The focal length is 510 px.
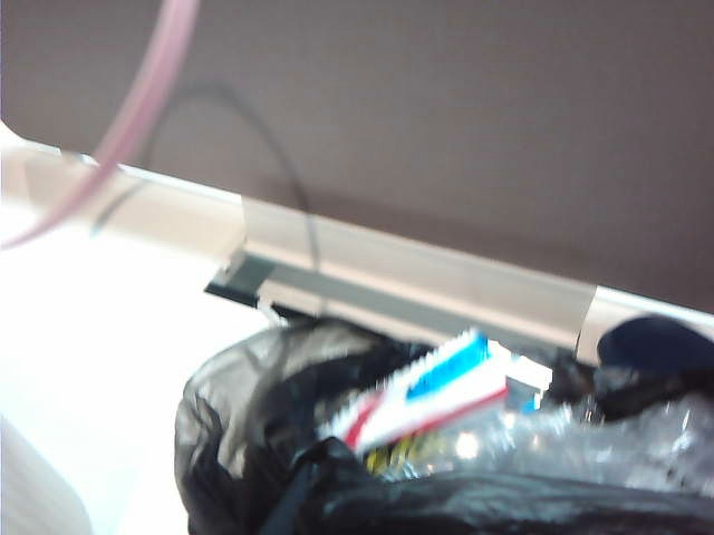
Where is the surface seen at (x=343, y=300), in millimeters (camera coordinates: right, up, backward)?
(-21, -36, -528)

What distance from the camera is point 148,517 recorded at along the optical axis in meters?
0.39

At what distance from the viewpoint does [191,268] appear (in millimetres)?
570

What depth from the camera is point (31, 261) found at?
586 mm

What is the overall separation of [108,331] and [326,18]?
1.191 feet

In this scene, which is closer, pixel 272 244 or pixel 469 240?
pixel 469 240

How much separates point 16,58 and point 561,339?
0.68 meters

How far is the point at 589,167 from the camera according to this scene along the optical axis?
0.40m

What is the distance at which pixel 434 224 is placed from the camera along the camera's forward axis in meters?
0.51

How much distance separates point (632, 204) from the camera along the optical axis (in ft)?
1.33

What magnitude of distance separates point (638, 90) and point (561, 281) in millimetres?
194

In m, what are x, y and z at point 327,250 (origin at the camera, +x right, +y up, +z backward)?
(-0.040, 0.017, -0.562)

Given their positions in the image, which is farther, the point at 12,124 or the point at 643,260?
the point at 12,124

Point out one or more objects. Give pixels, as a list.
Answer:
- bag [268,446]

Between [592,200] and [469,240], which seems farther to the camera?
[469,240]

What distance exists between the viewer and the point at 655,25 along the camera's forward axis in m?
0.31

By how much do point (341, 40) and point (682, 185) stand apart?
281 millimetres

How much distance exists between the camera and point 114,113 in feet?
1.94
